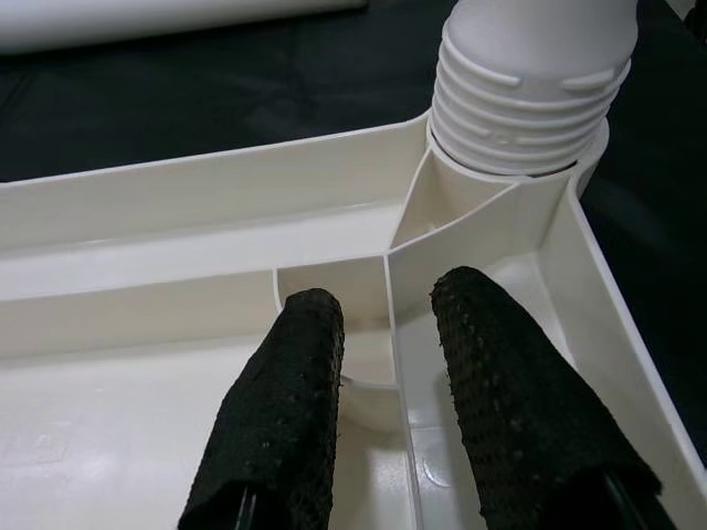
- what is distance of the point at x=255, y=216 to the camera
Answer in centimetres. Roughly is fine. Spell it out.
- eighteen centimetres
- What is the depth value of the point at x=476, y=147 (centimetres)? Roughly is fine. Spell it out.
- thirteen centimetres
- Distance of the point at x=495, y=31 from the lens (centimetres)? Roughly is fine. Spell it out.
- eleven centimetres
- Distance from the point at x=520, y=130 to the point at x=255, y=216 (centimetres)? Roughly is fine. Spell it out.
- eleven centimetres
